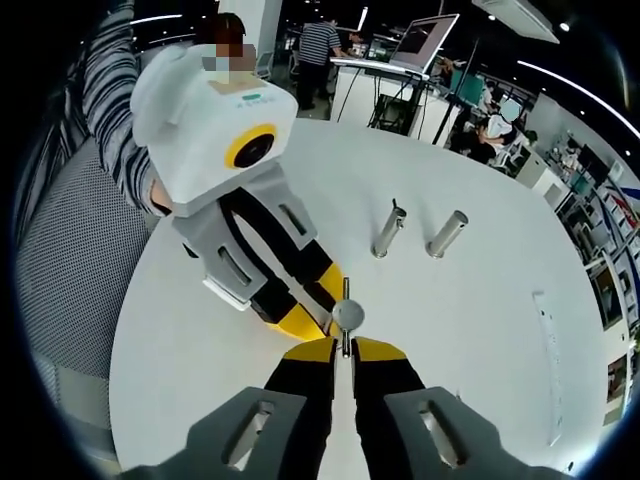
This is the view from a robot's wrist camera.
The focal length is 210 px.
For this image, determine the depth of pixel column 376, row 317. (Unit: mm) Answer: 185
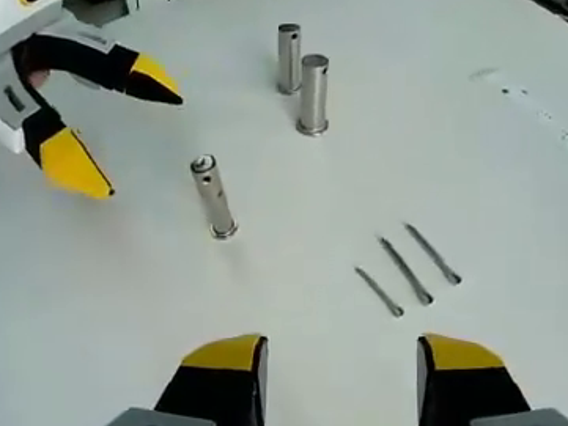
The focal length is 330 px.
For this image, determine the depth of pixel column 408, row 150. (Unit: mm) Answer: 252
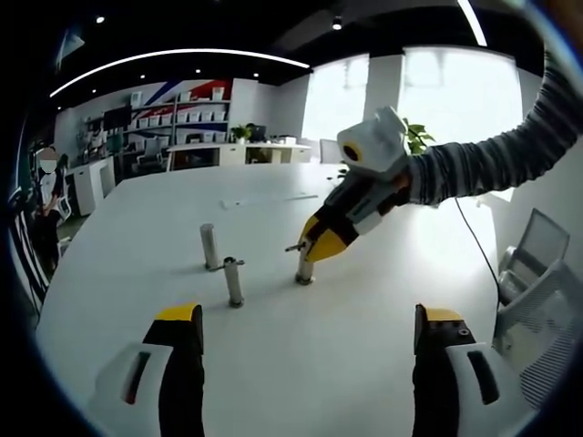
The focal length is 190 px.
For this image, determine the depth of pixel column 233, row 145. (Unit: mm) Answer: 2596
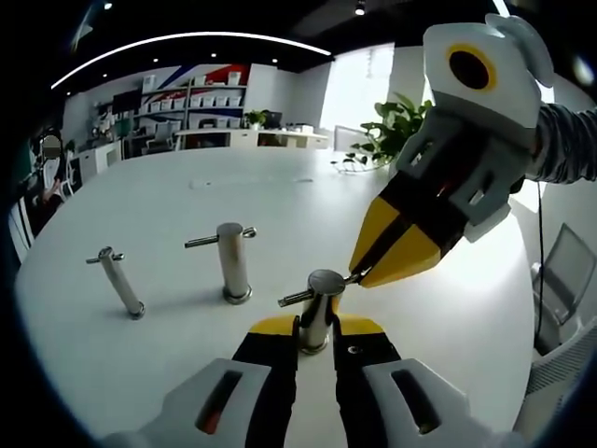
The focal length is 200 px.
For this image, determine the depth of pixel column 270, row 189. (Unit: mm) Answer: 395
